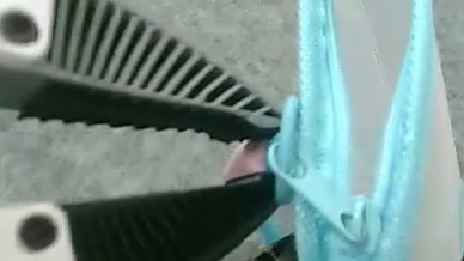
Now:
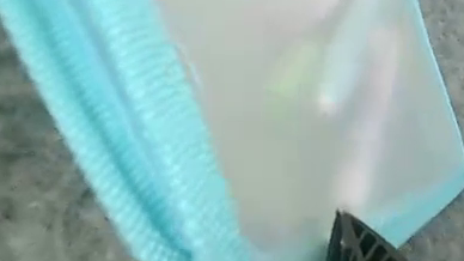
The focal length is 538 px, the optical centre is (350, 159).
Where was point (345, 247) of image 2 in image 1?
on the gripper
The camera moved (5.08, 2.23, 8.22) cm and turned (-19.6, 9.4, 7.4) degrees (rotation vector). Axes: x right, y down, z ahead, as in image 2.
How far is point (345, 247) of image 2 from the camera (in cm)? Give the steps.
Match in image 1: it moves with the camera, so can't triangulate
Depth ≈ 11.8 cm
